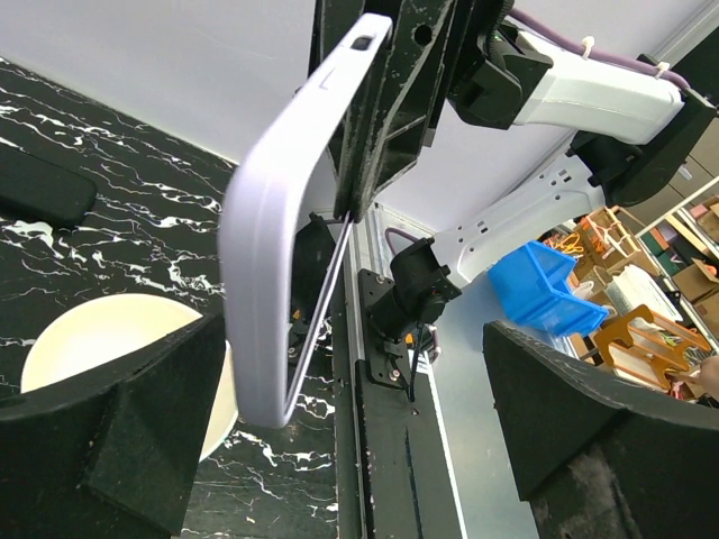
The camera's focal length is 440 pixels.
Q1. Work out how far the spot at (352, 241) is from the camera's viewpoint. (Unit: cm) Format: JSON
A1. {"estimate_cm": 74.0}

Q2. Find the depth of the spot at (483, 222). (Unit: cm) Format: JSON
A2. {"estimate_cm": 52.1}

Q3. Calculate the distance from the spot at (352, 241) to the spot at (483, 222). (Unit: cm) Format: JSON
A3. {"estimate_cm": 27.1}

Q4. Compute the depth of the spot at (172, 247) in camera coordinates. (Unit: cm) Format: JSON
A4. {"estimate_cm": 52.0}

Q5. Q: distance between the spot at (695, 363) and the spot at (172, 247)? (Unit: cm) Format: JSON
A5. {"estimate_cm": 302.7}

